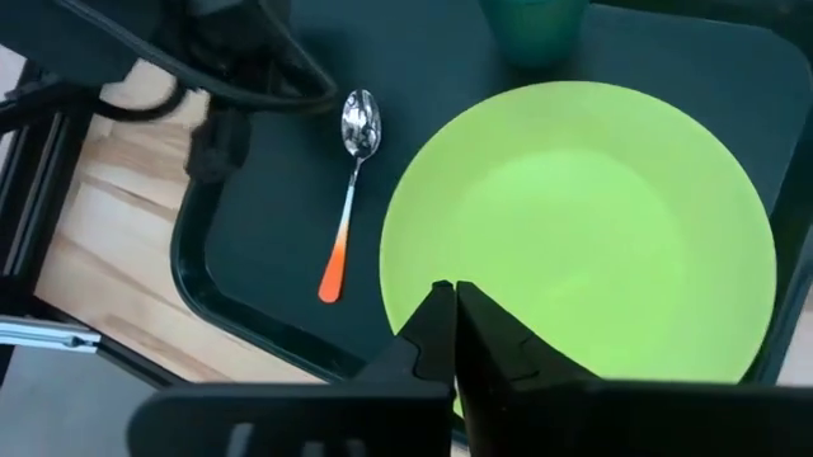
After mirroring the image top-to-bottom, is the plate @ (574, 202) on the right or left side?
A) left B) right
B
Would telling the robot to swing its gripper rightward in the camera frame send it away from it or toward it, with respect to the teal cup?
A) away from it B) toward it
B
